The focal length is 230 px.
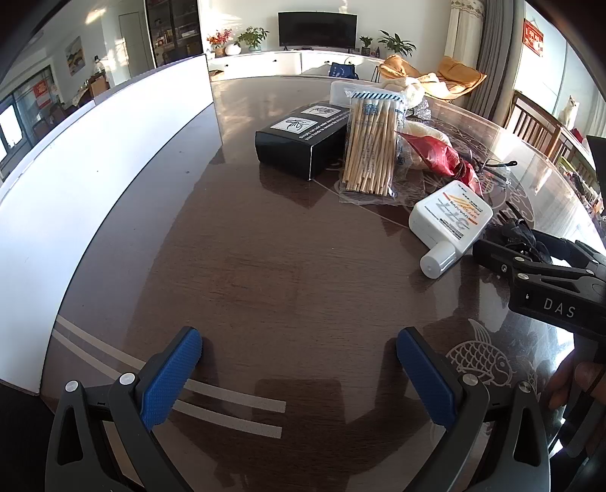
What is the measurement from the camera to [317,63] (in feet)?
6.49

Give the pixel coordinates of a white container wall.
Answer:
(95, 159)

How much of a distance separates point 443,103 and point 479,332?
2.041 feet

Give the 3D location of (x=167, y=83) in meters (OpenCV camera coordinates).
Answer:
(-0.170, -0.237, 0.204)

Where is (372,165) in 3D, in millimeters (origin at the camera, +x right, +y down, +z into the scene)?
(60, -79, 171)

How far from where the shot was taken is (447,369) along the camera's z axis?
71 mm

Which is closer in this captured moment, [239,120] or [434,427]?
[434,427]

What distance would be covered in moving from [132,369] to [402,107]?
0.989 feet

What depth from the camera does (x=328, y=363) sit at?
110mm

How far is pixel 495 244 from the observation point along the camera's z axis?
11.3 centimetres

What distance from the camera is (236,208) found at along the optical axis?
17.1 centimetres

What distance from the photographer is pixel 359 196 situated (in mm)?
178

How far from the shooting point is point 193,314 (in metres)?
0.12

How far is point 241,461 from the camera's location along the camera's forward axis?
81 mm

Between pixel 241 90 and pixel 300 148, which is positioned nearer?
pixel 300 148

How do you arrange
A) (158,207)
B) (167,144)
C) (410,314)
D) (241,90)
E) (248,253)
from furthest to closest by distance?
(241,90)
(167,144)
(158,207)
(248,253)
(410,314)

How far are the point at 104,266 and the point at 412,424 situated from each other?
23.4cm

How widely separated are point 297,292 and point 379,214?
8.8 centimetres
